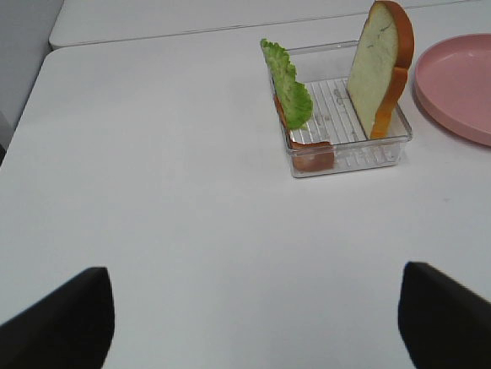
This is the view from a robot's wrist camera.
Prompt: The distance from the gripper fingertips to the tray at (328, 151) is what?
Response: Approx. 32.8 centimetres.

